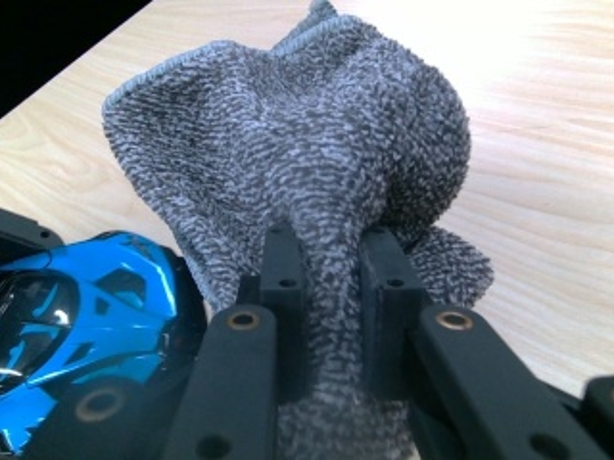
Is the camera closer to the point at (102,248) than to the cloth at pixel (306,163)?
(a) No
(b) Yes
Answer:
a
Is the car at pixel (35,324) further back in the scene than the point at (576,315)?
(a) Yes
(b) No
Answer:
b
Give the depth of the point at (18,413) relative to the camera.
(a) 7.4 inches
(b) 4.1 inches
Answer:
b
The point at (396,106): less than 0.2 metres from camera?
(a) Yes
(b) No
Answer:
a
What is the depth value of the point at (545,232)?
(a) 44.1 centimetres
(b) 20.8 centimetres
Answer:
b
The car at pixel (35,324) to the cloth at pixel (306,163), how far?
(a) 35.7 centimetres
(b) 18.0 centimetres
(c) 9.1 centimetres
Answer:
c
